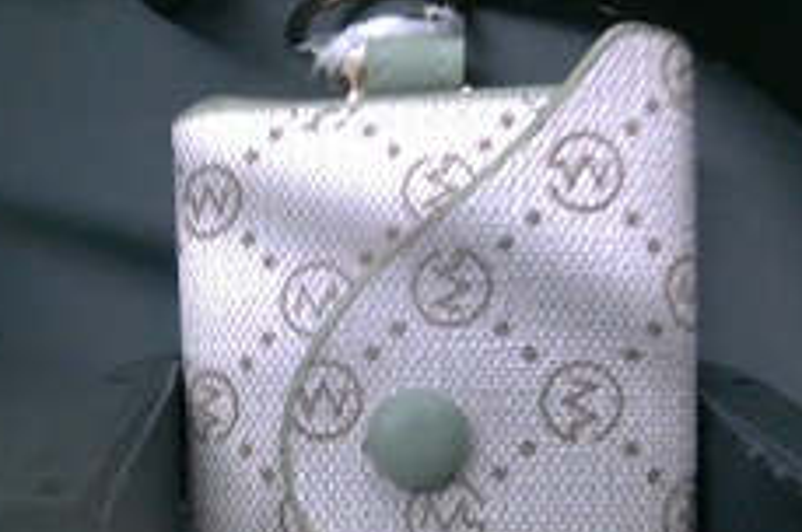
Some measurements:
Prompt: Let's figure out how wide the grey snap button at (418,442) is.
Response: The real-world width of the grey snap button at (418,442) is close to 0.4in.

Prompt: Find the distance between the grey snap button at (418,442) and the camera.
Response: The distance between the camera and the grey snap button at (418,442) comes out to 3.1in.

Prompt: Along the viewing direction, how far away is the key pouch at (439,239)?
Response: Seen from the camera, the key pouch at (439,239) lies at a depth of 3.1in.

